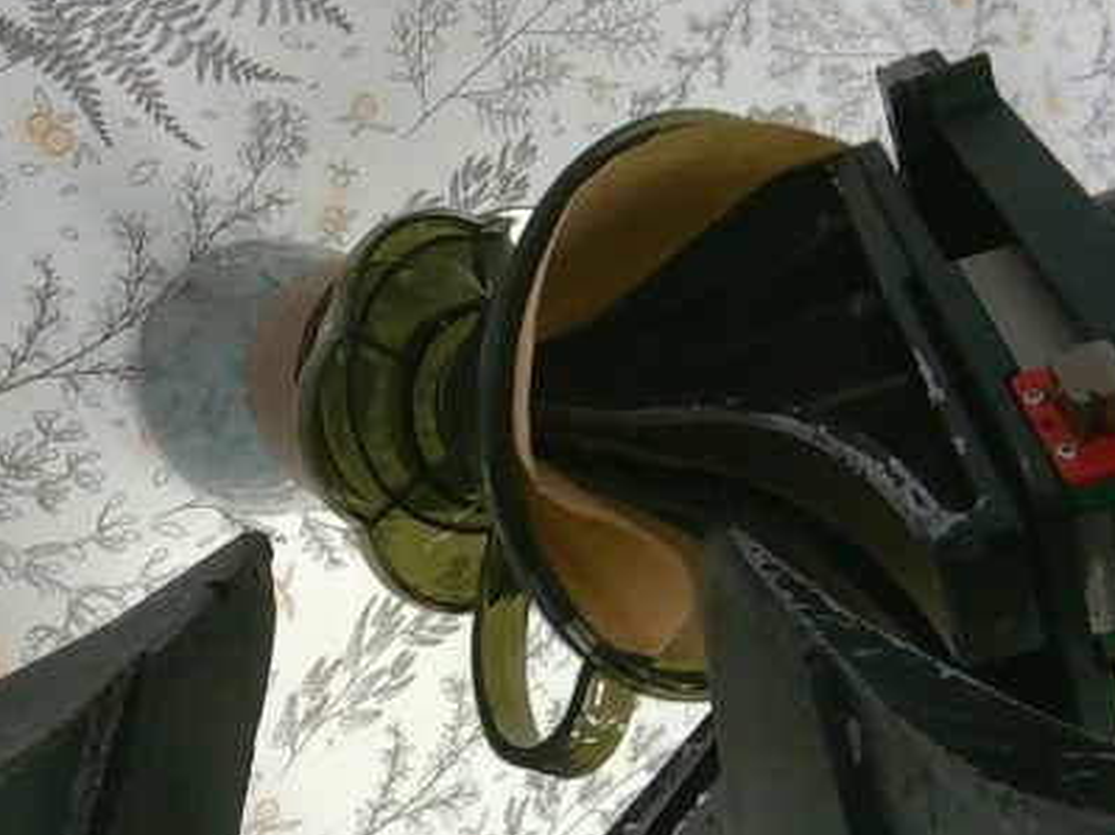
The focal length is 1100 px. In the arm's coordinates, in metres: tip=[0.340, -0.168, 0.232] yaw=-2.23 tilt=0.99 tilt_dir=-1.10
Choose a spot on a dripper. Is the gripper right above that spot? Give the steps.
Dripper: at (403, 411)
Spot straight below the gripper: (95, 475)
Gap right in the picture ≈ 0.025 m
Gap up in the picture ≈ 0.020 m
Picture right, in the arm's axes = (cos(yaw), sin(yaw)) = (cos(-2.23), sin(-2.23)) = (-0.612, -0.790)
Picture up, in the arm's axes = (-sin(yaw), cos(yaw)) = (0.790, -0.612)
Move = gap right · picture right + gap up · picture up = 0.025 · (-0.612, -0.790) + 0.020 · (0.790, -0.612) = (0.001, -0.032) m
Goal = tip + move = (0.340, -0.168) + (0.001, -0.032) = (0.341, -0.200) m
Distance to move = √(0.001² + (-0.032)²) = 0.032 m
Lined up (within 0.02 m)? 0.032 ≥ 0.02, so no
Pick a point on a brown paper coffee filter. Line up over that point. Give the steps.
Brown paper coffee filter: at (627, 554)
Spot straight below the gripper: (95, 475)
Gap right in the picture ≈ 0.040 m
Gap up in the picture ≈ -0.004 m
Picture right, in the arm's axes = (cos(yaw), sin(yaw)) = (cos(-2.23), sin(-2.23)) = (-0.612, -0.790)
Picture up, in the arm's axes = (-sin(yaw), cos(yaw)) = (0.790, -0.612)
Move = gap right · picture right + gap up · picture up = 0.040 · (-0.612, -0.790) + (-0.004) · (0.790, -0.612) = (-0.028, -0.029) m
Goal = tip + move = (0.340, -0.168) + (-0.028, -0.029) = (0.312, -0.197) m
Distance to move = √((-0.028)² + (-0.029)²) = 0.040 m
Lined up before moving (within 0.02 m)? 0.040 ≥ 0.02, so no
